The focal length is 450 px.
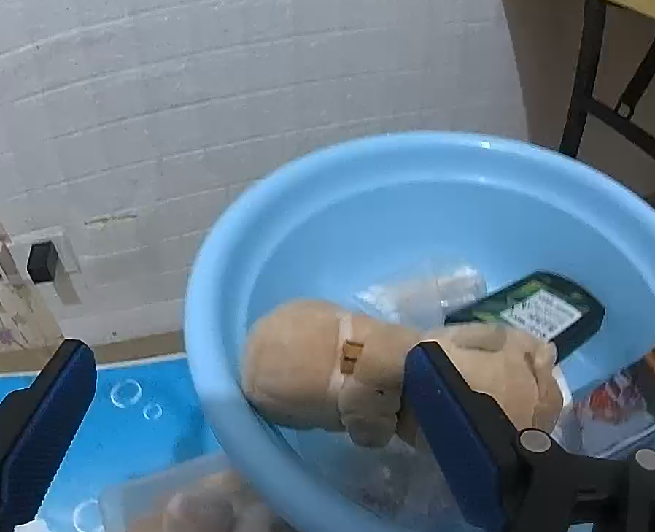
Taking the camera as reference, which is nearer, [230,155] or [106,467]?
[106,467]

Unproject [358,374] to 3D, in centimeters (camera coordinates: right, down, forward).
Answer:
(1.0, 3.1, 12.7)

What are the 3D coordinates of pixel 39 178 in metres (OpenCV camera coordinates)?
(-0.444, -0.131, 0.581)

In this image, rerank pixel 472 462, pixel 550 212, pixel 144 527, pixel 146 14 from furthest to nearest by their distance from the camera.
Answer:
1. pixel 146 14
2. pixel 550 212
3. pixel 144 527
4. pixel 472 462

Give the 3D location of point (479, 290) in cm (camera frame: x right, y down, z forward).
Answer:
(9.4, 1.6, 26.5)

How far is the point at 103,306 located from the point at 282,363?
0.779 metres

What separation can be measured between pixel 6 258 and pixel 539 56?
1.060 metres

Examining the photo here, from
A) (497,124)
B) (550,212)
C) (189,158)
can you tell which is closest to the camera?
(550,212)

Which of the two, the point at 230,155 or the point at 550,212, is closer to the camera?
the point at 550,212

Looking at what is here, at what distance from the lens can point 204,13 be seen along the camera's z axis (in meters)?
0.519

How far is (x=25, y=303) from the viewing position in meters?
0.725

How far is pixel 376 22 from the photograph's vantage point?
60.8 centimetres

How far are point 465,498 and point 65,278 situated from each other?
0.814 meters

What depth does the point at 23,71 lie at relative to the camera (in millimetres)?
470

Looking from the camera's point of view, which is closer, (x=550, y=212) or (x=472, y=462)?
(x=472, y=462)

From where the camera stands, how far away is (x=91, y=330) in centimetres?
82.2

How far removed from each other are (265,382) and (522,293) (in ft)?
0.591

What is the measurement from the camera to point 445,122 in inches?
30.36

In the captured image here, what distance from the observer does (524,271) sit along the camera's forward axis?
27.8 centimetres

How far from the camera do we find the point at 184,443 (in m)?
0.221

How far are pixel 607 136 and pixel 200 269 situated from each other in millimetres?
1142

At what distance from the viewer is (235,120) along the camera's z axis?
640 millimetres

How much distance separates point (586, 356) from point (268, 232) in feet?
0.684
